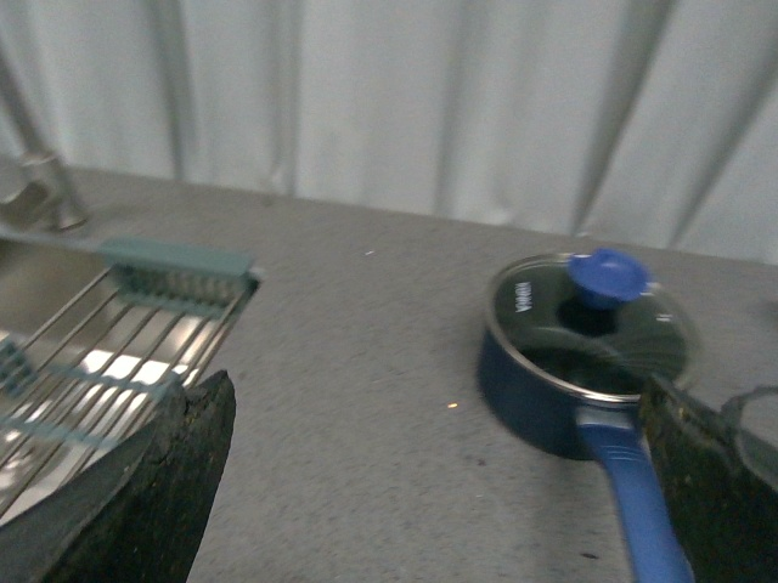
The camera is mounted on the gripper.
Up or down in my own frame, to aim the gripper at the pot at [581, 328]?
down
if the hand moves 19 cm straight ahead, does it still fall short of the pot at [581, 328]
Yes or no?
yes
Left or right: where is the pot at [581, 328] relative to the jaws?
right
